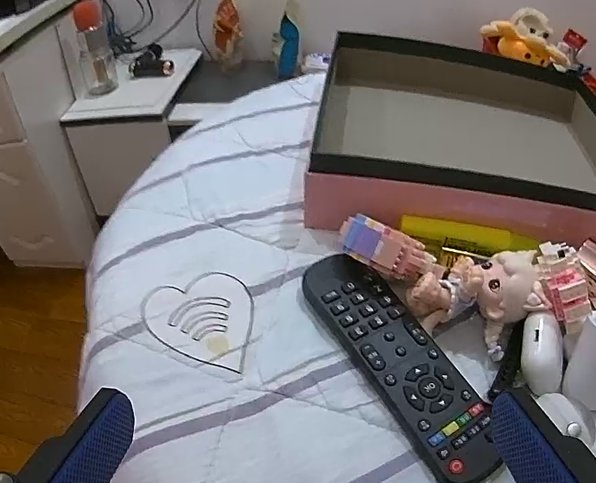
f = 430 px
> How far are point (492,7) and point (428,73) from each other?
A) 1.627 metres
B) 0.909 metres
B
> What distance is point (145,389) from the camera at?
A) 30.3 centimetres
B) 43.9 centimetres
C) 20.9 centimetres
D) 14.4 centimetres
C
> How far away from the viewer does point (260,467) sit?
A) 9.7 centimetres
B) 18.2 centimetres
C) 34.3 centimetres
B
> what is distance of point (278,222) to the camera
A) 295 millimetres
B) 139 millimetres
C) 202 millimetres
A
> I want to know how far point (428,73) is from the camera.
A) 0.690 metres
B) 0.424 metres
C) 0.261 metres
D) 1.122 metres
B
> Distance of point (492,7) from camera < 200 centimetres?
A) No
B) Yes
B
